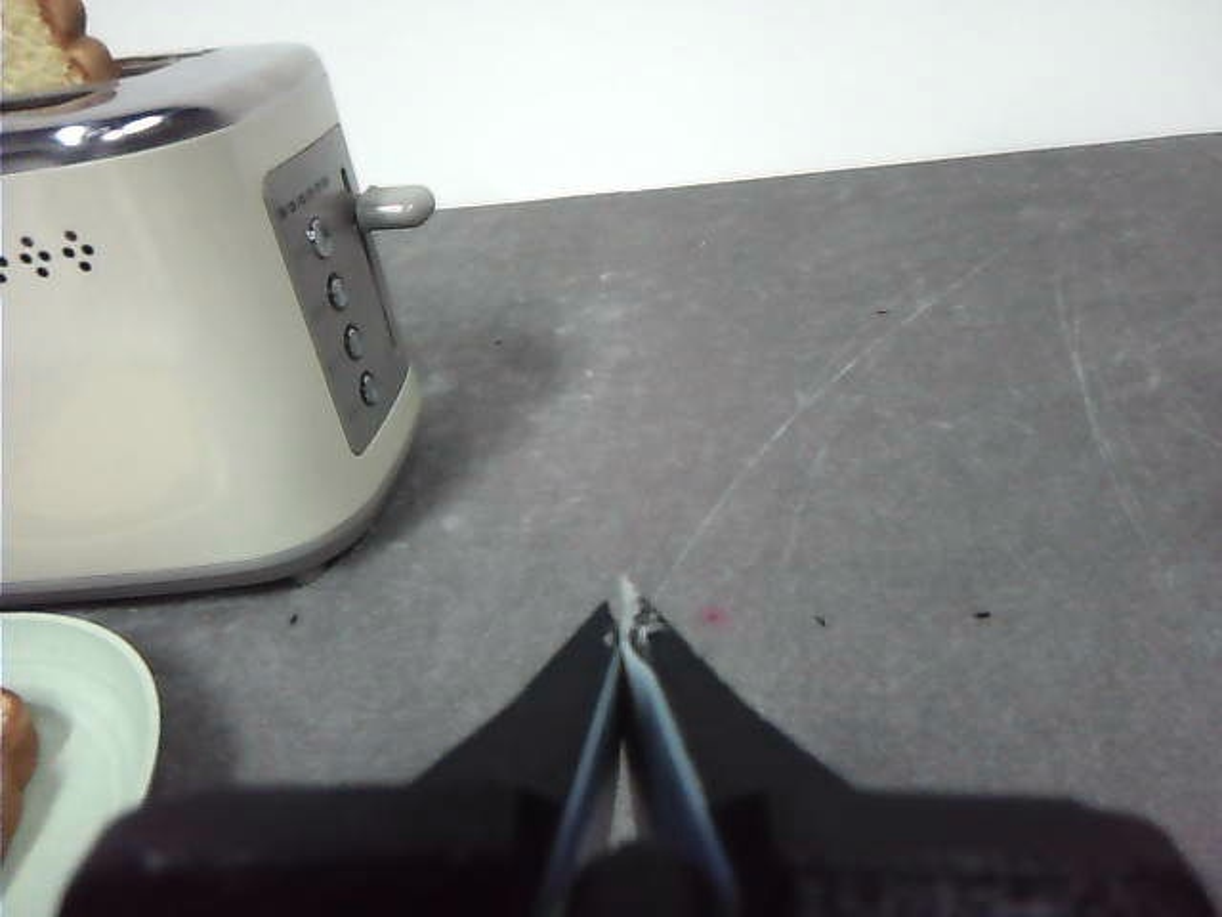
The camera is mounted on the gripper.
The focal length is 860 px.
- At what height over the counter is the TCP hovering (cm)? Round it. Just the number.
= 12
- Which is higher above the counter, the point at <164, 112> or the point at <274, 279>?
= point at <164, 112>
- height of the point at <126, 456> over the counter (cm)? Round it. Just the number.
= 7
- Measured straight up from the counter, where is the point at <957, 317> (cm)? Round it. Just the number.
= 0
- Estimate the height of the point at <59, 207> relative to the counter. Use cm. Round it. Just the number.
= 16
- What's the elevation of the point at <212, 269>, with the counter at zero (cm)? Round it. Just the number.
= 13
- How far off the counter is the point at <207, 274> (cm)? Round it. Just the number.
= 13
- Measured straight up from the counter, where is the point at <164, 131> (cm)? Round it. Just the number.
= 17
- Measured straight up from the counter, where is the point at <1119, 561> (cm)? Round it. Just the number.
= 0
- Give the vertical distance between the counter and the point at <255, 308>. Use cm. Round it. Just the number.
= 11
